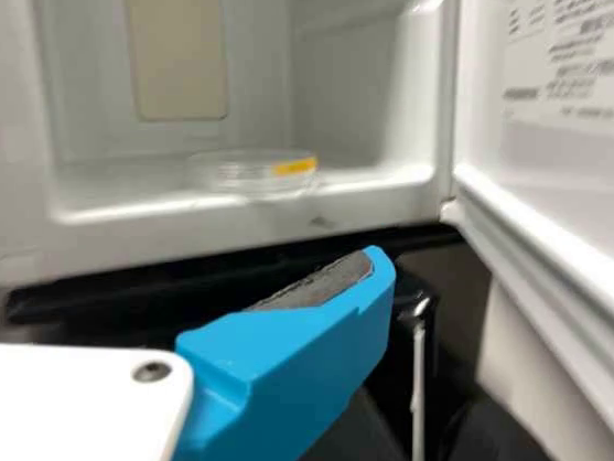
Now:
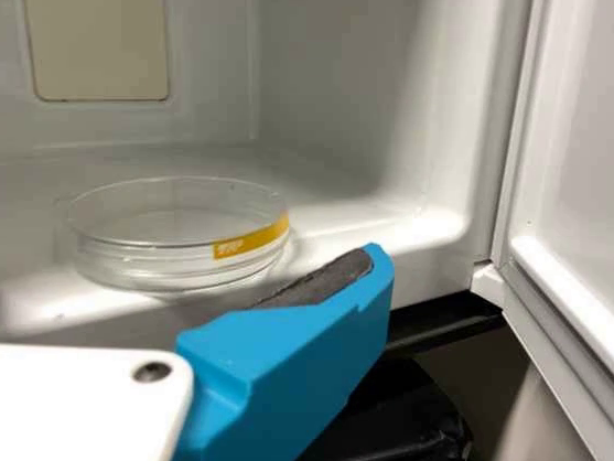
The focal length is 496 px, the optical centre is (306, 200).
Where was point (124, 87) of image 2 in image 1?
[196, 107]
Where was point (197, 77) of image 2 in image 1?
[248, 98]
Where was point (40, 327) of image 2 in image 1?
[182, 210]
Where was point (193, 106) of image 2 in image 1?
[245, 120]
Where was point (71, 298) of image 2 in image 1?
[195, 200]
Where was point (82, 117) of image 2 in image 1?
[167, 129]
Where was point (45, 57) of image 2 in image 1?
[143, 87]
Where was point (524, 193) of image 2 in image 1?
[464, 146]
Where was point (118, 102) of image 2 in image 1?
[192, 117]
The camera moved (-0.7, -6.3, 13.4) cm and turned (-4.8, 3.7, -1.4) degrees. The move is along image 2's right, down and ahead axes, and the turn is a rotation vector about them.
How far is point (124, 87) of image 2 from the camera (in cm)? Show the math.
Match in image 1: (196, 107)
Lens distortion: small
Without the rotation = (196, 107) rotated by (4.8, -3.7, 1.4) degrees = (162, 58)
Shift in x = 162 − 124 = 38 px
Pixels from centre = 162 − 306 = -144 px
Depth = (focal length × move right − pixels from centre × move ahead) / shift = (496 × (-0.7) − (-144) × 13.4) / 38 = (-347.2 − (-1929.6)) / 38 = 1582.4 / 38 = 41.6 cm
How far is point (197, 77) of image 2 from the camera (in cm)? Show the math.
Match in image 1: (248, 98)
Lens distortion: small
Without the rotation = (248, 98) rotated by (4.8, -3.7, 1.4) degrees = (217, 51)
Shift in y = 51 − 77 = -26 px
Pixels from centre = 51 − 200 = -149 px
Depth = (focal length × move down − pixels from centre × move ahead) / shift = (496 × (-6.3) − (-149) × 13.4) / (-26) = (-3124.8 − (-1996.6)) / (-26) = -1128.2 / (-26) = 43.4 cm
